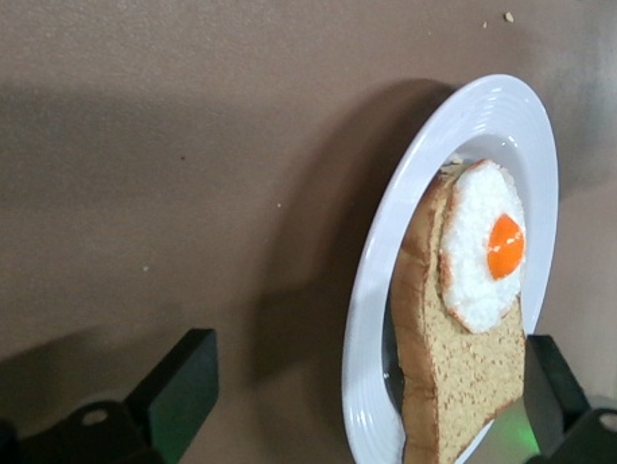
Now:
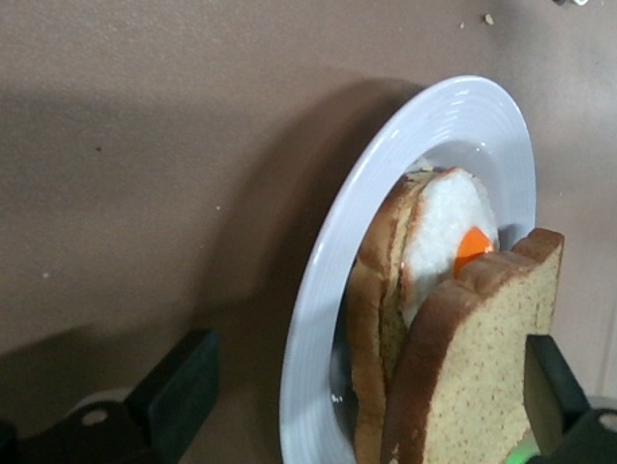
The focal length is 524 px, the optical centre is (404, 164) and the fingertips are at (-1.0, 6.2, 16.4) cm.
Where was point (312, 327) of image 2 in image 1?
[368, 308]
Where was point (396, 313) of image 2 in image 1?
[437, 295]
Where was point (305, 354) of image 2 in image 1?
[362, 332]
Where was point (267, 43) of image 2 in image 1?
[316, 55]
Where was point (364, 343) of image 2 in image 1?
[408, 323]
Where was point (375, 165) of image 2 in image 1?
[416, 162]
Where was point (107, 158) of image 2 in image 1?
[189, 166]
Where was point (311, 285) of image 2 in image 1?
[367, 270]
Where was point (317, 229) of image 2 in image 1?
[369, 221]
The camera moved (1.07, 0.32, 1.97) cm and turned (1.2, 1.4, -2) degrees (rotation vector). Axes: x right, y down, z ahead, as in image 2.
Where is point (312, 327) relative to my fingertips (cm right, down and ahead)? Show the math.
In image 1: (368, 308)
Lens distortion: small
Corrected for the turn = (368, 308) rotated by (-1.2, -1.4, 2) degrees = (350, 319)
Parallax in x = 350 - 312 = 38 px
Pixels from centre = 350 - 404 = -54 px
Depth = (focal length * move right - pixels from centre * move ahead) / parallax = (524 * 1.07 - (-54) * 1.97) / 38 = (560.68 - (-106.38)) / 38 = 667.06 / 38 = 17.6 cm
Right of the camera = (x - centre x) * depth / focal length = (312 - 404) * 17.6 / 524 = -3.1 cm
Down from the camera = (y - centre y) * depth / focal length = (327 - 164) * 17.6 / 524 = 5.5 cm
From the fingertips = (right, down, depth) - fingertips = (-3.1, 5.5, 17.6) - (-1.0, 6.2, 16.4) = (-2.1, -0.7, 1.2) cm
Would the fingertips close on that exact spot? maybe
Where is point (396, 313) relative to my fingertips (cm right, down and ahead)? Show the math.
In image 1: (437, 295)
Lens distortion: small
Corrected for the turn = (437, 295) rotated by (-1.2, -1.4, 2) degrees = (420, 307)
Parallax in x = 420 - 396 = 24 px
Pixels from centre = 420 - 404 = 16 px
Depth = (focal length * move right - pixels from centre * move ahead) / parallax = (524 * 1.07 - 16 * 1.97) / 24 = (560.68 - 31.52) / 24 = 529.16 / 24 = 22.0 cm
Right of the camera = (x - centre x) * depth / focal length = (396 - 404) * 22.0 / 524 = -0.3 cm
Down from the camera = (y - centre y) * depth / focal length = (313 - 164) * 22.0 / 524 = 6.3 cm
From the fingertips = (right, down, depth) - fingertips = (-0.3, 6.3, 22.0) - (-1.0, 6.2, 16.4) = (0.7, 0.1, 5.6) cm
Would the fingertips close on that exact spot? no
